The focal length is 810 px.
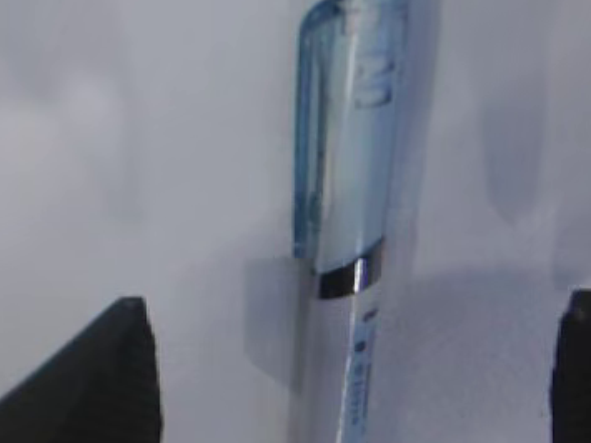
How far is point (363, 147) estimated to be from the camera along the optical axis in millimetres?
123

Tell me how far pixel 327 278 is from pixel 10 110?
0.06 meters

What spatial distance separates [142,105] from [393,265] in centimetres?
4.9

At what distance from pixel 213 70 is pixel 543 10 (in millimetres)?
51

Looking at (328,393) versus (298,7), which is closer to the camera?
(298,7)

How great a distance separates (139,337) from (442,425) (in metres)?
0.07

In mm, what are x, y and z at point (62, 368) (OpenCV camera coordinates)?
(-27, 17, 100)

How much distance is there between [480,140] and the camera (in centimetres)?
12.8

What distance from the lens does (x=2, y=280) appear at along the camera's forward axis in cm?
14.6

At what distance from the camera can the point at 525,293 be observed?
139 millimetres

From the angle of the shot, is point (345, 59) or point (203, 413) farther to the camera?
point (203, 413)

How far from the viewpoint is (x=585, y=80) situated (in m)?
0.12

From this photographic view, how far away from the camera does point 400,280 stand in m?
0.14

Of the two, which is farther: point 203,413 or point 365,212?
point 203,413

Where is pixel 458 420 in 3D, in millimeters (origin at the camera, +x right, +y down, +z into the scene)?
(30, 36, 151)

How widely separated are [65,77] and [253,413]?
0.07 m

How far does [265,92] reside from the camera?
127 millimetres

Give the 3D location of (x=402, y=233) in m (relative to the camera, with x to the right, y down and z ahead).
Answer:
(0.018, 0.002, 0.136)

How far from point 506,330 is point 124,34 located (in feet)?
0.27

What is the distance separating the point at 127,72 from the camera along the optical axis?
12.8cm

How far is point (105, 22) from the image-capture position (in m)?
0.12
